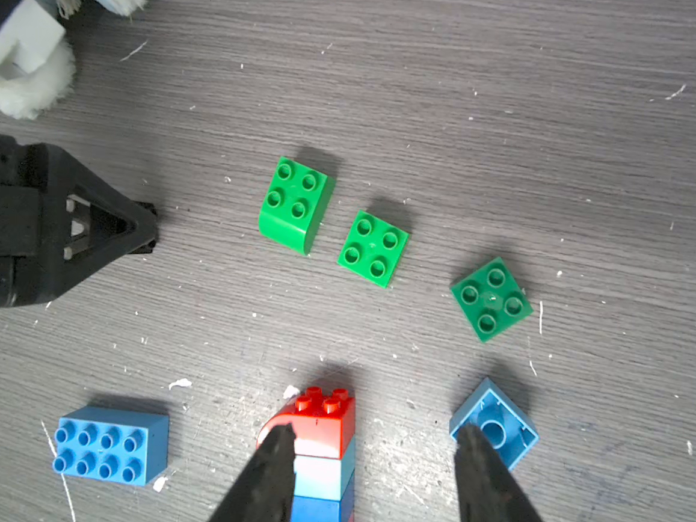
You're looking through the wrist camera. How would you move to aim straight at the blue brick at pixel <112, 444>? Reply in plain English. Relative to where the gripper currently aims, the blue brick at pixel <112, 444> lies 164 mm left and 137 mm down.
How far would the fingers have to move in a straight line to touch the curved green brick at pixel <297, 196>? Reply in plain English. Measured at the fingertips, my distance to the curved green brick at pixel <297, 196> is 162 mm.
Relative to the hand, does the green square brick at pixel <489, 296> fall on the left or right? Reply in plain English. The lateral correction needed for the green square brick at pixel <489, 296> is to the right.
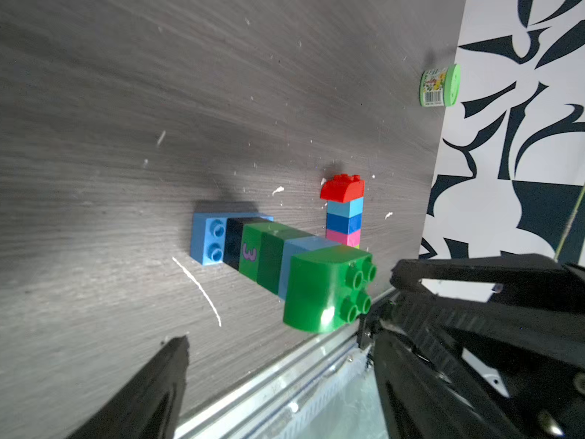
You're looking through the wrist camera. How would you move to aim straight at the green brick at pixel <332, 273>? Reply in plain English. Relative to where the gripper currently aims, the green brick at pixel <332, 273> lies 24 mm right and 15 mm up.
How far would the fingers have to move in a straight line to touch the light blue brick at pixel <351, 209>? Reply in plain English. Measured at the fingertips, my distance to the light blue brick at pixel <351, 209> is 212 mm.
